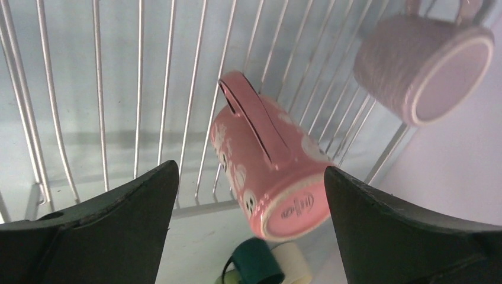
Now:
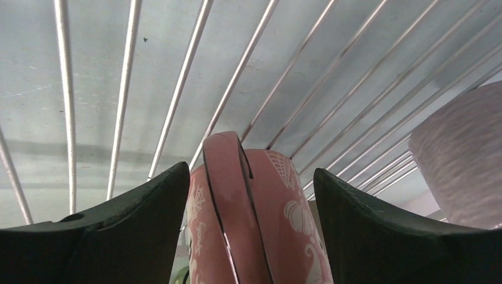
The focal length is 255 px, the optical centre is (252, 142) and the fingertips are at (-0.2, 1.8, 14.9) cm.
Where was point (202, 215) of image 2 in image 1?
[229, 131]
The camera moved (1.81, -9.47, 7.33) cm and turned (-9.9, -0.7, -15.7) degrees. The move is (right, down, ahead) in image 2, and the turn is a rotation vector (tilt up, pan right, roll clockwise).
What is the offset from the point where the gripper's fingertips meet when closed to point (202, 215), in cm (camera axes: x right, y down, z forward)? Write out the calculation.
In image 1: (229, 131)
Lens distortion: small
With the camera's turn undone = (229, 131) rotated by (9.9, 0.7, 15.7) degrees = (242, 81)
Shift in y = 81 − 215 = -134 px
Pixels from centre = 81 − 142 = -61 px
Depth = (focal length × move down − pixels from centre × move ahead) / shift = (255 × (-9.47) − (-61) × 7.33) / (-134) = (-2414.85 − (-447.13)) / (-134) = -1967.72 / (-134) = 14.7 cm
Right of the camera = (x − centre x) × depth / focal length = (202 − 252) × 14.7 / 255 = -2.9 cm
Down from the camera = (y − centre y) × depth / focal length = (215 − 142) × 14.7 / 255 = 4.2 cm
Offset = (right, down, depth) − fingertips = (-2.9, 4.2, 14.7) − (-0.2, 1.8, 14.9) = (-2.7, 2.4, -0.2) cm
If I closed now, would that point be between the fingertips? maybe
